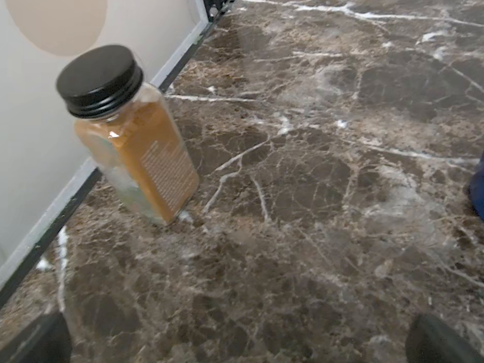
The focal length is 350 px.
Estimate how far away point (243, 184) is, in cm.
24.7
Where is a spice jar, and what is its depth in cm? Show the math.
Pixel: (134, 144)
Endpoints: (80, 57), (181, 207)
Size in pixels = √((181 − 80)² + (207 − 57)²) = 181 px
Actual size ≈ 10.7 cm
Distance from the camera = focal length × actual size / size in pixels = 350 × 10.7 / 181 = 20.7 cm
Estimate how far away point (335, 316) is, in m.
0.179
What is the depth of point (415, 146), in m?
0.238
